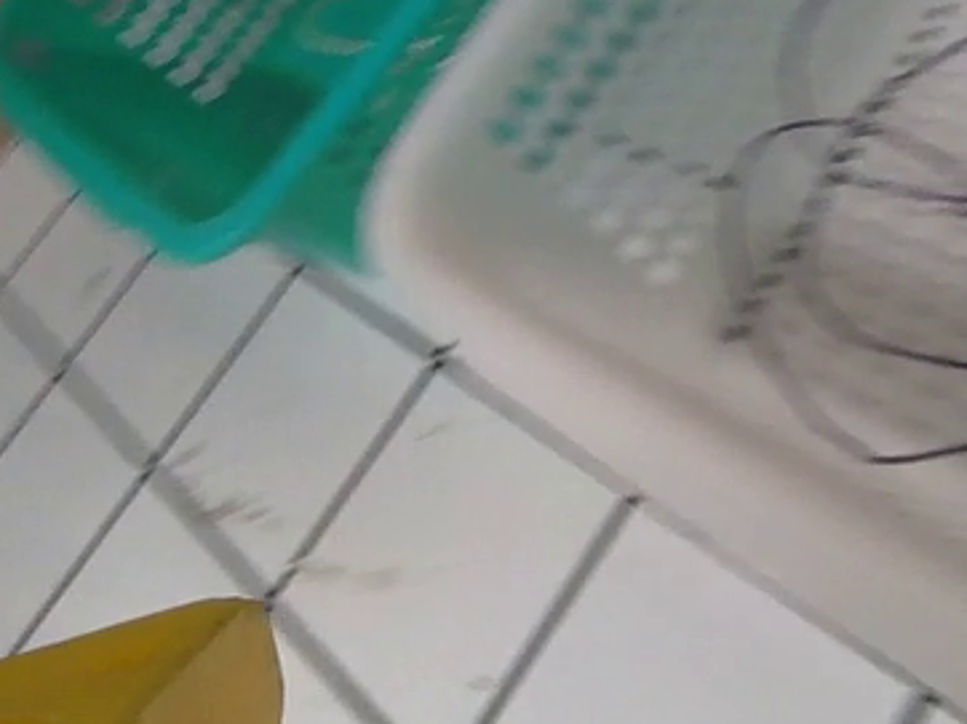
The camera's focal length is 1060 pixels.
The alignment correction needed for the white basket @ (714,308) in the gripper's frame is 0.9 in to the right and 3.4 in down.
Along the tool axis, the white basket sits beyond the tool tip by 8.4 in.
